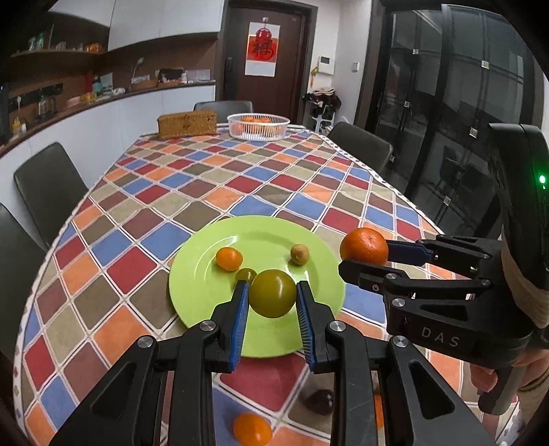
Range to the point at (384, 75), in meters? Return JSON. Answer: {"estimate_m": 1.248}
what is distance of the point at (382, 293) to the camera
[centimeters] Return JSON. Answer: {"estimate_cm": 11.1}
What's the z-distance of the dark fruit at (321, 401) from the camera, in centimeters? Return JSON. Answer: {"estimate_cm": 13.8}
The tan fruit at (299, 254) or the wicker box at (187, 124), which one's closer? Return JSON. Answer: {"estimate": "tan fruit"}
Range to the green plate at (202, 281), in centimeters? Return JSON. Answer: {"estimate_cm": 24.3}
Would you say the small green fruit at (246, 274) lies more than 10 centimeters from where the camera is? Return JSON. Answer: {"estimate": true}
